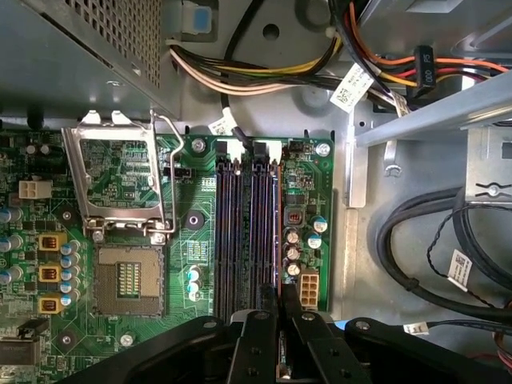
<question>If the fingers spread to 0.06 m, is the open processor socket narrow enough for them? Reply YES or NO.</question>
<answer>YES</answer>
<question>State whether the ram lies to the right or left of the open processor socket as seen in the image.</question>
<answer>right</answer>
